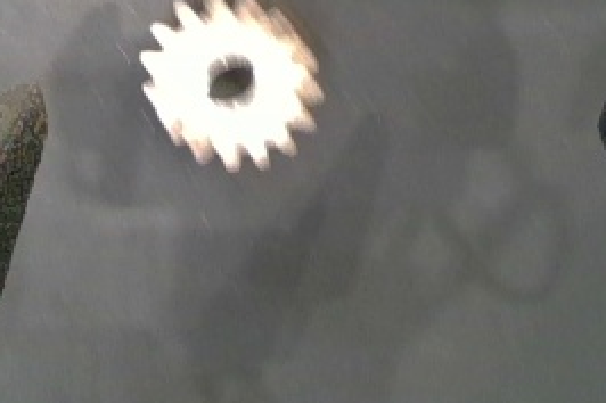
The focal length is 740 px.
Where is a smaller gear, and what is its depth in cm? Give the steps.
Location: (233, 89)
Edge pixels: (177, 0), (277, 149)
Apparent span = sqrt((277 - 177)^2 + (149 - 0)^2) = 179 px
True span: about 4.7 cm
Depth = focal length * true span / apparent span = 740 * 4.7 / 179 = 19.4 cm
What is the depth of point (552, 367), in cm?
25.2
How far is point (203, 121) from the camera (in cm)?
19.3
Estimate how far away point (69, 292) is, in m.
0.243
